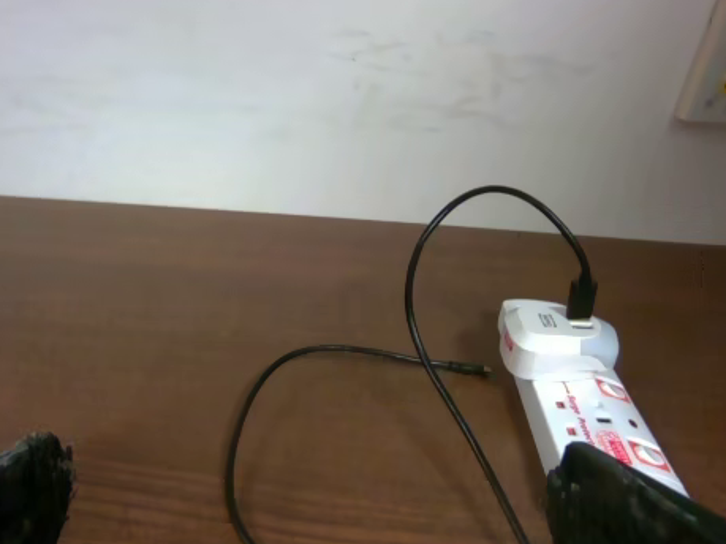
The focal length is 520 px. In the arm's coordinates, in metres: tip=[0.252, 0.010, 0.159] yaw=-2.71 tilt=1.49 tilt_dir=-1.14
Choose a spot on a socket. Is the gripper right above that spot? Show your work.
Socket: at (590, 423)
Going straight down, the gripper lands: below the image
Error right in the image ~ 0.167 m
Error up in the image ~ 0.161 m
Image right, in the arm's axes = (cos(yaw), sin(yaw)) = (cos(-2.71), sin(-2.71)) = (-0.908, -0.418)
Image up, in the arm's axes = (-sin(yaw), cos(yaw)) = (0.418, -0.908)
Move = error right * image right + error up * image up = 0.167 * (-0.908, -0.418) + 0.161 * (0.418, -0.908) = (-0.084, -0.216) m
Target = tip + move = (0.252, 0.010) + (-0.084, -0.216) = (0.168, -0.206) m
Length of the move = sqrt((-0.084)**2 + (-0.216)**2) = 0.232 m
Lined up (within 0.02 m)? 0.232 >= 0.02, so no
